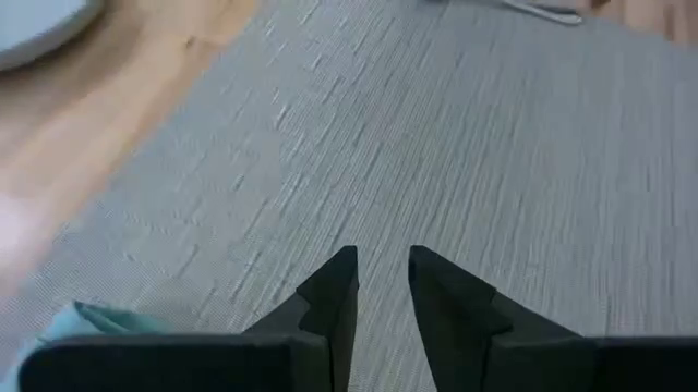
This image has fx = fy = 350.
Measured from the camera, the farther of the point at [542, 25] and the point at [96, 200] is the point at [542, 25].
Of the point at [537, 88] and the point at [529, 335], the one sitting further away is the point at [537, 88].
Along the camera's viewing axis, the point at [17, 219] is 19.4 centimetres out.
